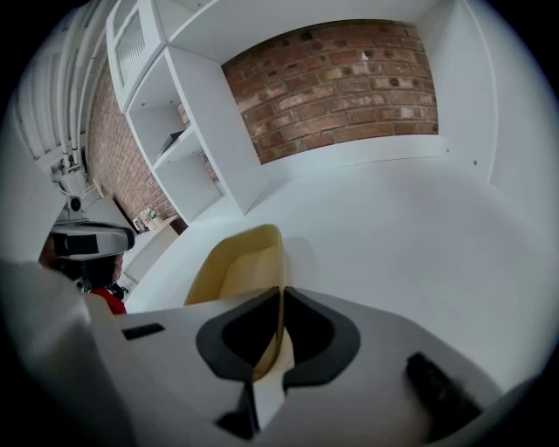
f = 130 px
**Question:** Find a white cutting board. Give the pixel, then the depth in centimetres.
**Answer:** Not in view.

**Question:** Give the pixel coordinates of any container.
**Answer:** 235,263

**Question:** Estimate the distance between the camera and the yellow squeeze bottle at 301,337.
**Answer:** Can't see any yellow squeeze bottle.

